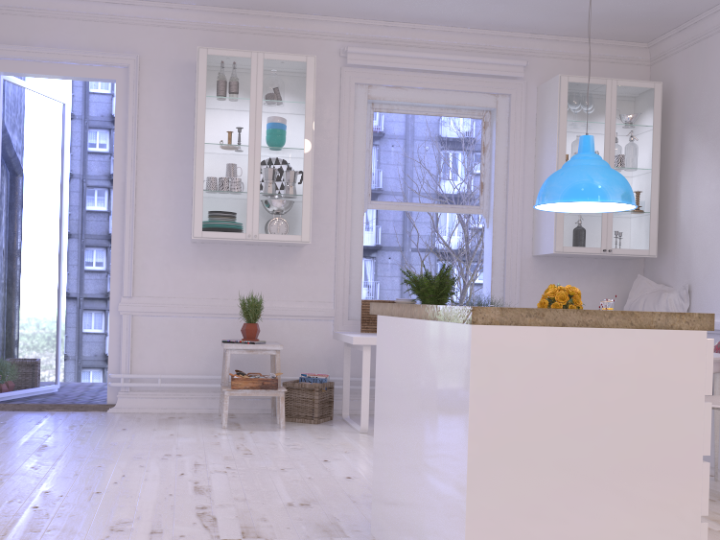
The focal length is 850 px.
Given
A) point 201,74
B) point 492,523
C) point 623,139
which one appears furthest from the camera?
point 623,139

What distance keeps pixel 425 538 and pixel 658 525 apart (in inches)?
24.7

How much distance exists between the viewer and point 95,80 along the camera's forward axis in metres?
6.15

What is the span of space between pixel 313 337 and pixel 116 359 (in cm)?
145

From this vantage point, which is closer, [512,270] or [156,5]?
[156,5]

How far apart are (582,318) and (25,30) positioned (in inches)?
202

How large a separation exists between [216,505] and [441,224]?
697 centimetres

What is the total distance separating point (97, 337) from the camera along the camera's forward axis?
9.20 metres

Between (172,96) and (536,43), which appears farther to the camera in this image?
(536,43)

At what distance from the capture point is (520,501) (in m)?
2.10

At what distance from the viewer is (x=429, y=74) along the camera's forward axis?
21.5 feet

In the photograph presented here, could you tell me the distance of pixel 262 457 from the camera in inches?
175

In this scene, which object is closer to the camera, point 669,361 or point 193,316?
point 669,361

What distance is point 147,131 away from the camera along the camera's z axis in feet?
20.1

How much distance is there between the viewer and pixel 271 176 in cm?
589

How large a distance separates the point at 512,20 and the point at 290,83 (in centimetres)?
173

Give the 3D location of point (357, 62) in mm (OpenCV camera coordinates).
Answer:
(-24, -1526, 6346)

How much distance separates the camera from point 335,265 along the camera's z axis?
6.36 meters

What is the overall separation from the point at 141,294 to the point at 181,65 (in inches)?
66.3

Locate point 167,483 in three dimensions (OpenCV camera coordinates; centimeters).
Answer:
(-86, 96, 375)

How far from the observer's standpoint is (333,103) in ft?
21.0

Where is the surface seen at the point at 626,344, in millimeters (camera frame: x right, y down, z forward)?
(673, 190, 2173)

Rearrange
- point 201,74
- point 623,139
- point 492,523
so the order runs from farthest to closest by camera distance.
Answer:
point 623,139, point 201,74, point 492,523
